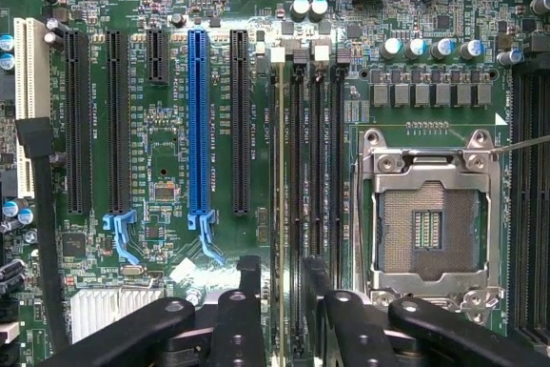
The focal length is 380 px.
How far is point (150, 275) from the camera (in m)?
0.19
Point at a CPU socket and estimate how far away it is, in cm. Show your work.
Pixel: (433, 205)
Edges: (370, 225), (500, 225)
Apparent size = 500 - 370 = 130 px
True size ≈ 6.8 cm
Distance = focal length · true size / apparent size = 380 · 6.8 / 130 = 19.9 cm
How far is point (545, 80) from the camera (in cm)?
18.8
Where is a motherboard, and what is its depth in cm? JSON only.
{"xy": [284, 107], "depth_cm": 19.0}
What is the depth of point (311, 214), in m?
0.19
